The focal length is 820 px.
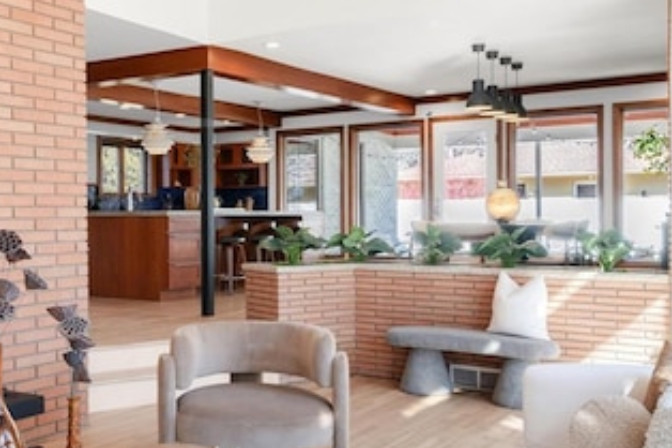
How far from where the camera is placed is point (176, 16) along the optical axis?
6349mm

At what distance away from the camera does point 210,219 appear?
7.16 metres

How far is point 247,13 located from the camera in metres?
6.55

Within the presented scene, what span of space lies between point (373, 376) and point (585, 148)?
5.30m

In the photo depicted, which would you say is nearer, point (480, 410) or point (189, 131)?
point (480, 410)

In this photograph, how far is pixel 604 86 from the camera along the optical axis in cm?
990

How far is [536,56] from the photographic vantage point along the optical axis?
8319 millimetres

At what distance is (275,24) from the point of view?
646 cm

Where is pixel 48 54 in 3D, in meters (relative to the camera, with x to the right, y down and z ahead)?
(-1.56, -0.92, 4.32)

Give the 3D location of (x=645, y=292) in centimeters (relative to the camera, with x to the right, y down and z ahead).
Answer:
(197, 45, 561)

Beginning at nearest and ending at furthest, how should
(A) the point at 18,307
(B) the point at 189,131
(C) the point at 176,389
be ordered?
(C) the point at 176,389 → (A) the point at 18,307 → (B) the point at 189,131

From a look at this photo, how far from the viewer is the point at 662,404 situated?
251 centimetres

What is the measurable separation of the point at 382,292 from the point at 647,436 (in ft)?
13.2

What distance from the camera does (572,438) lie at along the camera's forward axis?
8.99 feet

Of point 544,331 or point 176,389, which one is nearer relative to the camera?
point 176,389

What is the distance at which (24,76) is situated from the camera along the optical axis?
417 cm

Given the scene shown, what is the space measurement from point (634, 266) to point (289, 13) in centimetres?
308

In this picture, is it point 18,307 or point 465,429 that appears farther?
point 465,429

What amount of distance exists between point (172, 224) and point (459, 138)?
166 inches

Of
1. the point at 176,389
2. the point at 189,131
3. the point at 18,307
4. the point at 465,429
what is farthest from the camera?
the point at 189,131

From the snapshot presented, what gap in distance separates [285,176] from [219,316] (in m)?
5.10

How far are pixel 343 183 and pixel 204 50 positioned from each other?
17.1 ft

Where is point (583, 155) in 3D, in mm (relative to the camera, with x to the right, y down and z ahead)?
(2947, -821, 10501)
